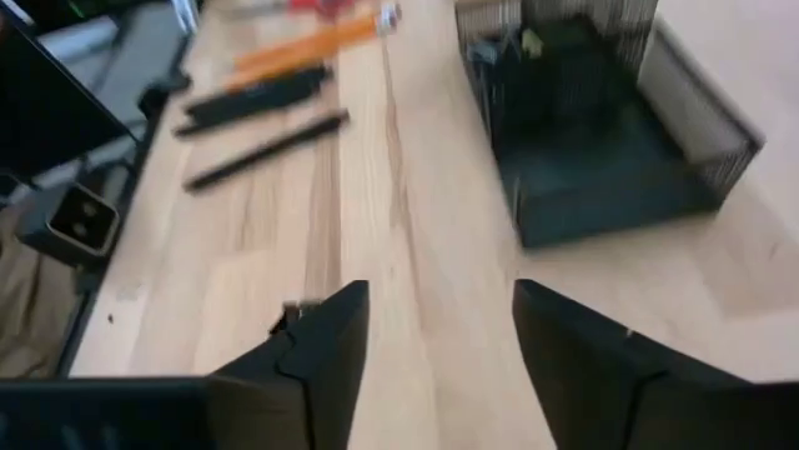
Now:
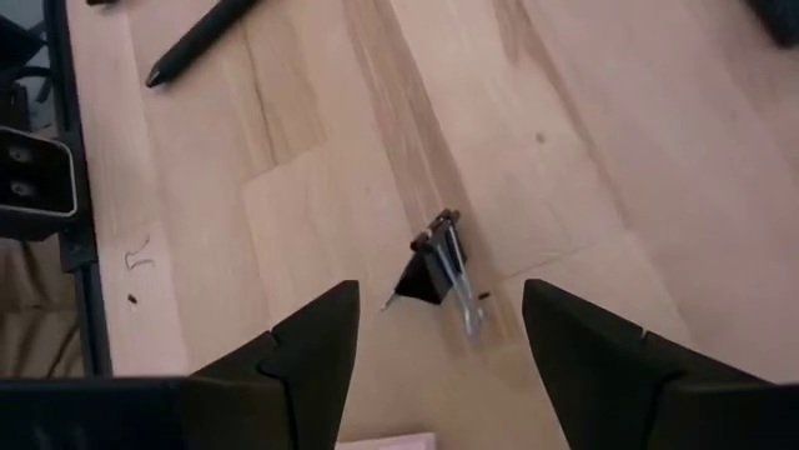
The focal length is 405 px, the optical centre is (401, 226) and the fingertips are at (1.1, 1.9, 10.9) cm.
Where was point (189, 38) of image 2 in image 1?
[217, 167]
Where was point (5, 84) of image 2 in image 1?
[101, 168]
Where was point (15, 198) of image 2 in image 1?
[73, 233]
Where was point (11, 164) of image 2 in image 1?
[81, 213]
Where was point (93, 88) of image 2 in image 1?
[150, 181]
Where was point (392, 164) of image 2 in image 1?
[306, 270]
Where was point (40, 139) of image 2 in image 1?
[104, 203]
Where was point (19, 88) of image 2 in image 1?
[107, 171]
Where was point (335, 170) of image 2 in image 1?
[272, 266]
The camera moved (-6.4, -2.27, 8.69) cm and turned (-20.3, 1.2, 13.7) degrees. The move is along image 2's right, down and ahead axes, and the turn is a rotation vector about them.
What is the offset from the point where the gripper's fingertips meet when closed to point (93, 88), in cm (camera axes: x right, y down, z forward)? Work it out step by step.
Match in image 1: (150, 181)
Lens distortion: small
With the camera's turn undone = (150, 181) rotated by (20.3, -1.2, -13.7) degrees = (95, 95)
Shift in y = 95 − 88 = 7 px, too small to triangulate
Estimated depth ≈ 22.5 cm
Right of the camera ≈ -17.4 cm
Down from the camera ≈ -7.8 cm
From the fingertips = (right, down, depth) − fingertips = (-17.4, -7.8, 22.5) − (1.1, 1.9, 10.9) = (-18.5, -9.7, 11.6) cm
Between the fingers? no
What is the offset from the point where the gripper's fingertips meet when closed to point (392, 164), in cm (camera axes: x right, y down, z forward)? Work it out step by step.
Match in image 1: (306, 270)
Lens distortion: small
With the camera's turn undone = (306, 270) rotated by (20.3, -1.2, -13.7) degrees = (291, 149)
Shift in x = 291 − 392 = -101 px
Pixels from centre = 291 − 401 = -110 px
Depth = (focal length × move right − pixels from centre × move ahead) ÷ shift = (405 × (-6.4) − (-110) × 8.69) ÷ (-101) = (-2592 − (-955.9)) ÷ (-101) = -1636.1 ÷ (-101) = 16.2 cm
Right of the camera = (x − centre x) × depth ÷ focal length = (392 − 401) × 16.2 ÷ 405 = -0.4 cm
Down from the camera = (y − centre y) × depth ÷ focal length = (164 − 226) × 16.2 ÷ 405 = -2.5 cm
From the fingertips = (right, down, depth) − fingertips = (-0.4, -2.5, 16.2) − (1.1, 1.9, 10.9) = (-1.5, -4.4, 5.3) cm
Between the fingers? no
